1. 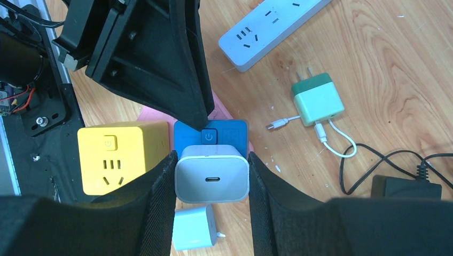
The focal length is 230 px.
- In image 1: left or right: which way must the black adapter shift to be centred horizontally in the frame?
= left
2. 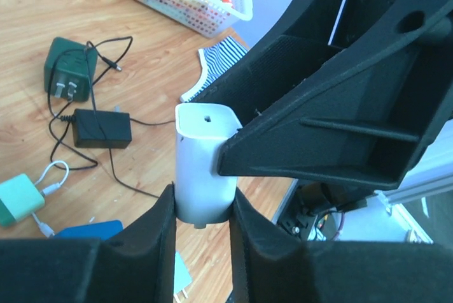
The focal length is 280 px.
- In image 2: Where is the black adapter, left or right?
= left
